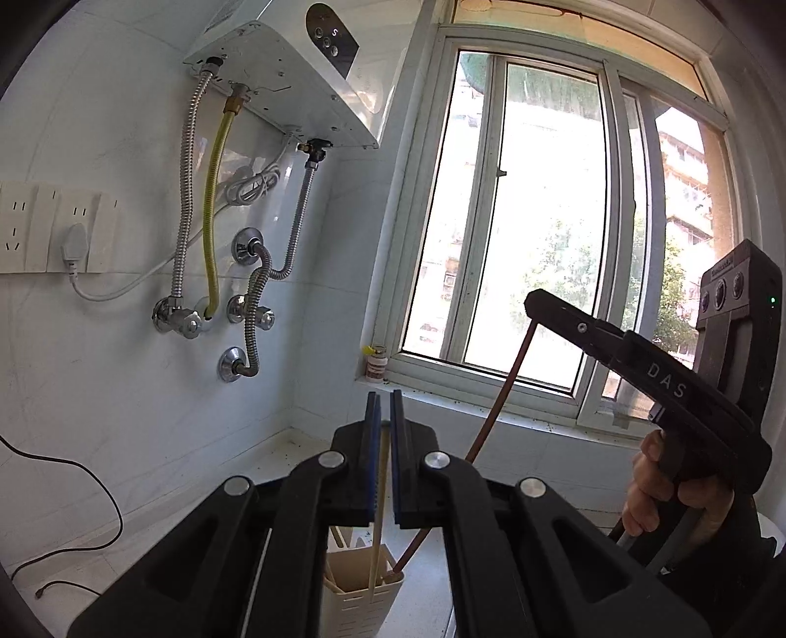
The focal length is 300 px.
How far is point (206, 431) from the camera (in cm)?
44.7
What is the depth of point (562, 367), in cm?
62.7
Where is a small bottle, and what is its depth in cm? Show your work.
Position in the image: (375, 353)
Opposite edges: (375, 345), (377, 382)
Size in the image = √((377 - 375)² + (382 - 345)²) = 37 px
Physical size ≈ 8.6 cm
Distance from the camera = focal length · physical size / size in the image = 300 · 8.6 / 37 = 69.7 cm
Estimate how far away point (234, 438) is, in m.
0.522
